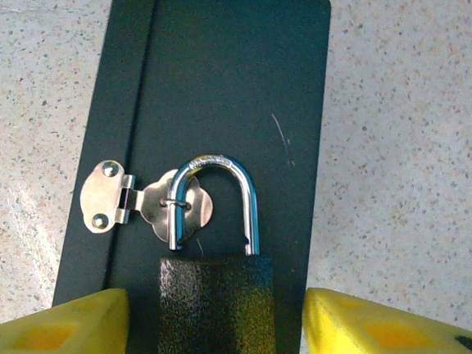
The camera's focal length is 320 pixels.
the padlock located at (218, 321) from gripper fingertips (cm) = 0.8
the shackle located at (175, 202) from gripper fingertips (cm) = 3.2
